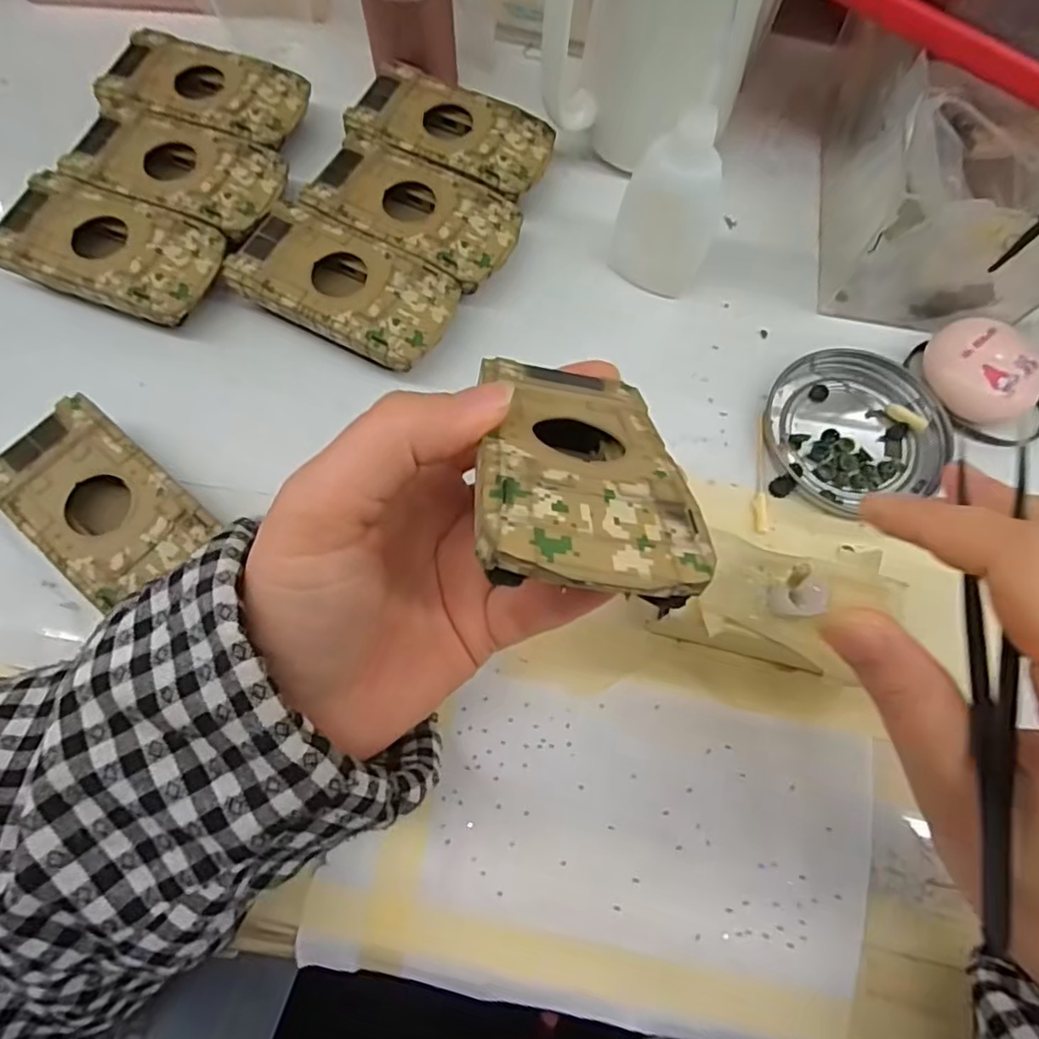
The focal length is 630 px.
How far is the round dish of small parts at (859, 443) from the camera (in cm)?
28.0
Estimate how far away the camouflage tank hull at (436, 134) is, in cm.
31.5
